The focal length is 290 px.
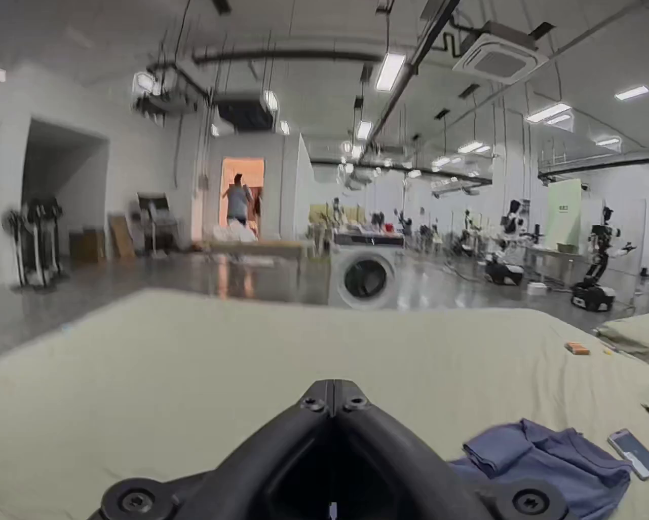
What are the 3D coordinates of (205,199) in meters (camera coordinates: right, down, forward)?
(-3.062, -1.553, 6.882)

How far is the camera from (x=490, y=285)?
4.47 metres

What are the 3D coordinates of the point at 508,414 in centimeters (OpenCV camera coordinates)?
(40.0, 34.1, 48.5)

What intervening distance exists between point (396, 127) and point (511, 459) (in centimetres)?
1001.4

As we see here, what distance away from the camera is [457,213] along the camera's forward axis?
8459 mm

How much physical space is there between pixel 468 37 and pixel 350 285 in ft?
11.67

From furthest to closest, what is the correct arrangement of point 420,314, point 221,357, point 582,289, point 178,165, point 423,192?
point 423,192
point 178,165
point 582,289
point 420,314
point 221,357

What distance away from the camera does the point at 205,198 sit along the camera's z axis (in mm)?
6939

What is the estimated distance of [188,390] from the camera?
0.54m

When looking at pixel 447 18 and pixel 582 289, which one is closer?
pixel 447 18

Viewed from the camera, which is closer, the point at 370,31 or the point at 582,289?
the point at 582,289

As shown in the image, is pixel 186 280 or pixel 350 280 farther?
pixel 186 280

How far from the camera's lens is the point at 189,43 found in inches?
207.06

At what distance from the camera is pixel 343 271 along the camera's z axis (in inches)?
90.56

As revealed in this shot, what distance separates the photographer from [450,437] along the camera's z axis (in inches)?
17.45

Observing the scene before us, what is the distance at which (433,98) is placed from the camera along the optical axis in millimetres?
7984

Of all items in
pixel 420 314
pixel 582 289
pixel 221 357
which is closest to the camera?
pixel 221 357

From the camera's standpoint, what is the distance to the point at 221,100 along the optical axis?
5248 millimetres

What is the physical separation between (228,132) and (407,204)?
221.37 inches

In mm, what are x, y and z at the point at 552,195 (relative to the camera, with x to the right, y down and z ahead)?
(4714, -1331, 4606)

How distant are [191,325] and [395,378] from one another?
2.213 ft

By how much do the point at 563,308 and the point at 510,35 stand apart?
3737mm

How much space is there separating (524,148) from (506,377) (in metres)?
7.96
